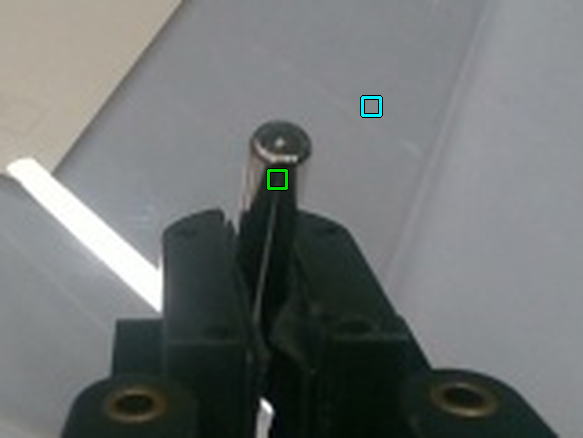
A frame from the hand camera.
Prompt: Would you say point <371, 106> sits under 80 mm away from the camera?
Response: Nope

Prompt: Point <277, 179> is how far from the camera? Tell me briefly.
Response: 86 mm or so.

